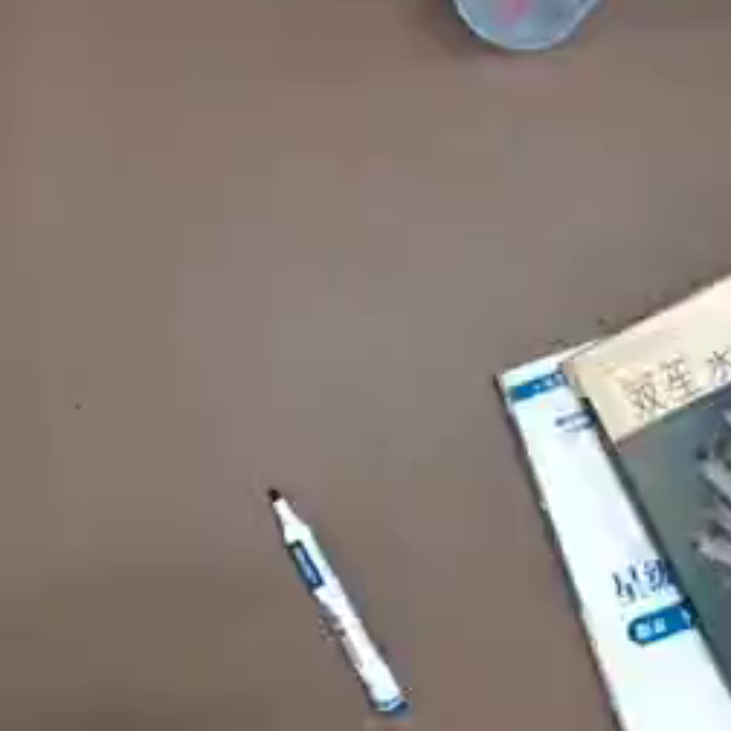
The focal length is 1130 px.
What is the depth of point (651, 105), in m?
0.640
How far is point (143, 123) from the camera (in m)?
0.634
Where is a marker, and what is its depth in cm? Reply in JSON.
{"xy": [384, 694], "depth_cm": 60.3}
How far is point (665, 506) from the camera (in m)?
0.599
